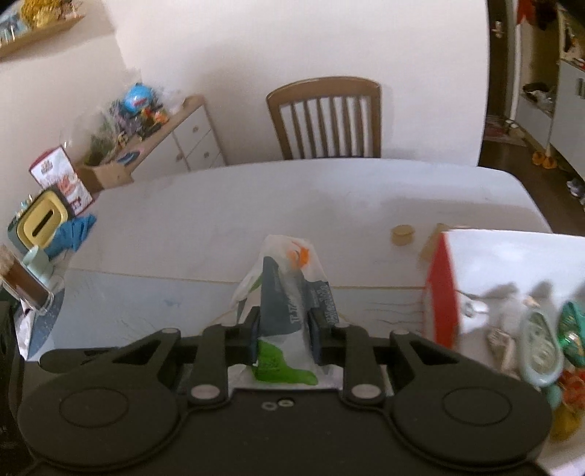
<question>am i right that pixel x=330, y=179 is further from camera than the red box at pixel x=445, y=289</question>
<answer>yes</answer>
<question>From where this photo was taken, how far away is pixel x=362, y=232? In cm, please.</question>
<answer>38.1 centimeters</answer>
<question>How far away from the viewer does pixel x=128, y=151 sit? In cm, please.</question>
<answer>84.6 centimeters</answer>
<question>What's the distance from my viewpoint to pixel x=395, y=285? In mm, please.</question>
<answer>314 millimeters</answer>
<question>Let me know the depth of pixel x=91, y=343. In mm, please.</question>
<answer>343 millimeters</answer>
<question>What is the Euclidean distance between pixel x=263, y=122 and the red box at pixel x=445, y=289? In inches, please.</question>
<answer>45.5 inches</answer>
